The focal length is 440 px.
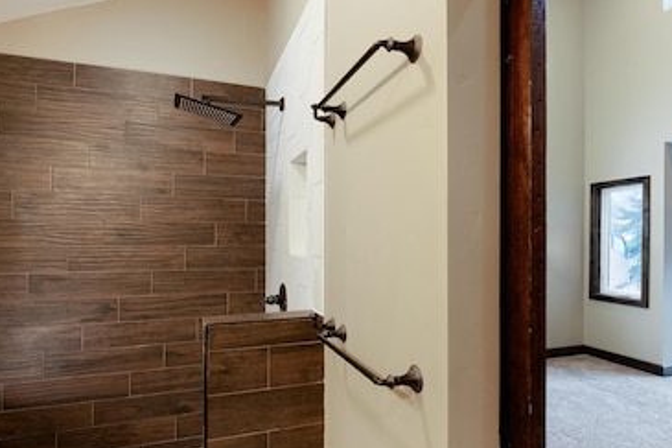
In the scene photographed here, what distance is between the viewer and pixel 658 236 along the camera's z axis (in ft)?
12.7

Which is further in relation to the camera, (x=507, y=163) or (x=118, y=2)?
(x=118, y=2)

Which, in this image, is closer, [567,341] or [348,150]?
[348,150]

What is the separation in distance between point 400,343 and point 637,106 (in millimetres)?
4534

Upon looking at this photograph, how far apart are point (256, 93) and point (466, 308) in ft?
8.21

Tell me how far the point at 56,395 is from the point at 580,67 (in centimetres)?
570

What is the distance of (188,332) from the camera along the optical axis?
2.80 metres

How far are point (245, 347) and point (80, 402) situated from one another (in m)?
1.63

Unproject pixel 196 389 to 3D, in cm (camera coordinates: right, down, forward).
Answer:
(-85, 105, 278)

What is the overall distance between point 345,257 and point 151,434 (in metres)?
2.05

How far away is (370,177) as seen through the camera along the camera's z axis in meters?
1.25

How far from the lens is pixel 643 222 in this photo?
404cm

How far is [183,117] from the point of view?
284cm

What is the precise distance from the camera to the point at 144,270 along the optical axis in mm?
2745

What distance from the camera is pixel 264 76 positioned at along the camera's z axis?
300cm

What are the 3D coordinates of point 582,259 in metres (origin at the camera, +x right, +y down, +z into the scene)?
(2.87, 0.41, 4.76)

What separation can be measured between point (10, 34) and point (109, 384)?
2007 mm

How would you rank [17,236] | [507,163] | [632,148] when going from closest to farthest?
[507,163], [17,236], [632,148]

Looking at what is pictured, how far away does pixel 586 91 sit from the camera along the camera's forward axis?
4.85m

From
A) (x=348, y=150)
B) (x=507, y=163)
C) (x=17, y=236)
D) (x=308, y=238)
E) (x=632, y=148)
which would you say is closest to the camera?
(x=507, y=163)

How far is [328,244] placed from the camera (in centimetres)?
163

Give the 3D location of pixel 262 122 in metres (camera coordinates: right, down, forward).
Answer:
(-0.46, -0.66, 2.99)

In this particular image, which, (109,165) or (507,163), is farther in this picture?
(109,165)
